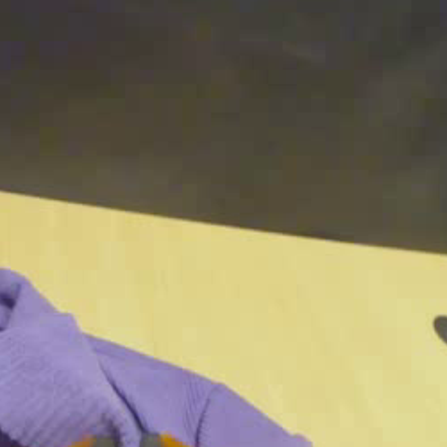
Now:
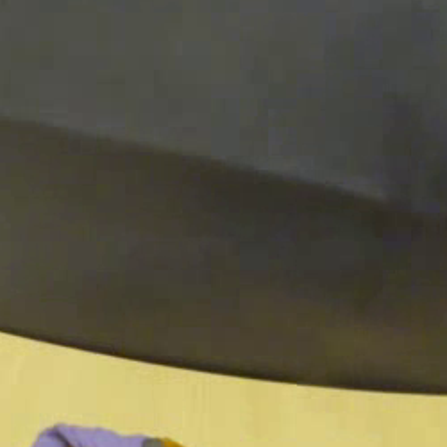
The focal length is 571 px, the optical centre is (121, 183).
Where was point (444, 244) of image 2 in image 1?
[17, 27]
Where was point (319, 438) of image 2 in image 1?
out of view
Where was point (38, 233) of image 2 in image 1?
out of view
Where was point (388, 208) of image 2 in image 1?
out of view
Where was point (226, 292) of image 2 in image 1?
out of view
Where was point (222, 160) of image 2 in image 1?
out of view
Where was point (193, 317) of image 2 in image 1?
out of view
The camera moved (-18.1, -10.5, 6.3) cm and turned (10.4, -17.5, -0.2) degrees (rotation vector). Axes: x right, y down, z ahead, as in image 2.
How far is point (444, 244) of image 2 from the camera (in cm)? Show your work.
Match in image 1: (17, 27)
Lens distortion: too large to triangulate
Depth by eye ≈ 36.4 cm
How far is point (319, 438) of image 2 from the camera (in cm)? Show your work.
Match in image 1: out of view, so can't triangulate
Depth by eye ≈ 37.3 cm
